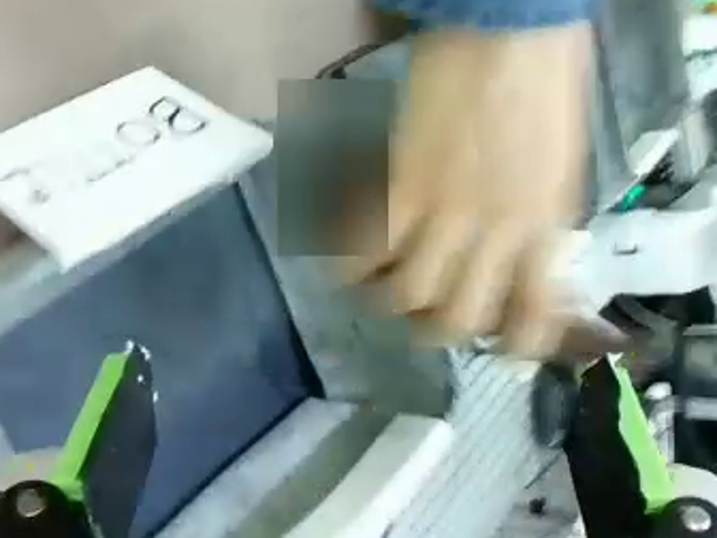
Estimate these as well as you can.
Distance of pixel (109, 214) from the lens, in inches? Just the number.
12.5
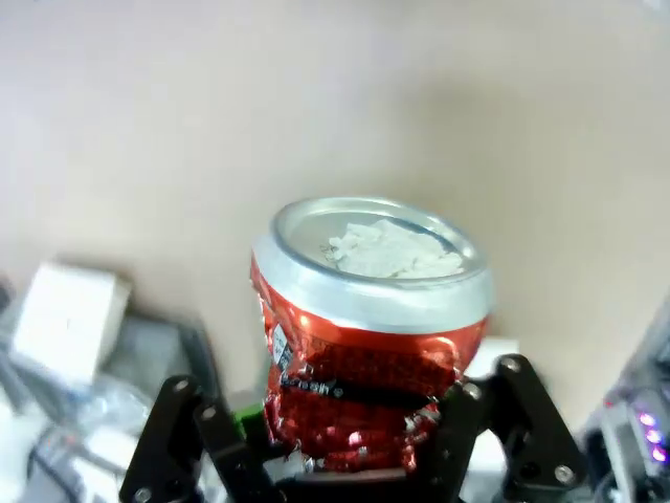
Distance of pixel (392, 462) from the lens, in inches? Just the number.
3.6
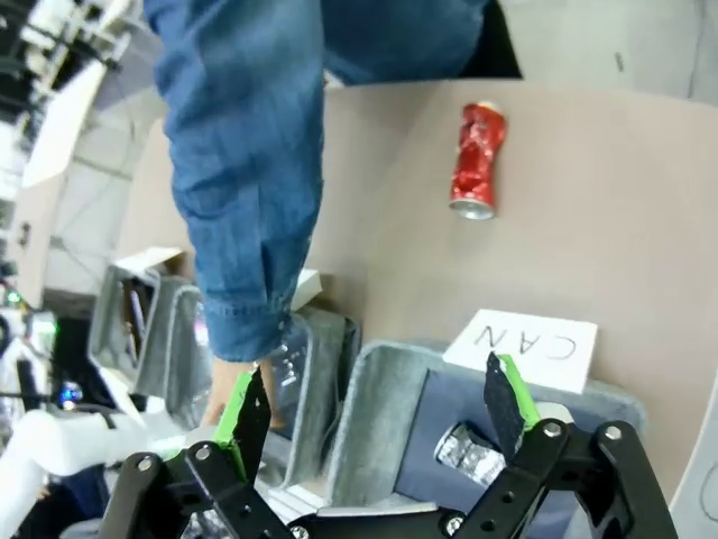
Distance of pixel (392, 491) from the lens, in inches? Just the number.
16.7
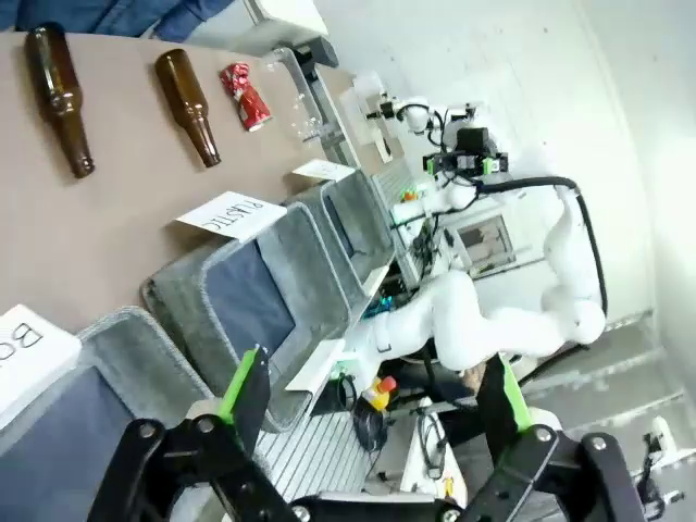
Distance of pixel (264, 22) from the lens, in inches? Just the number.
39.9
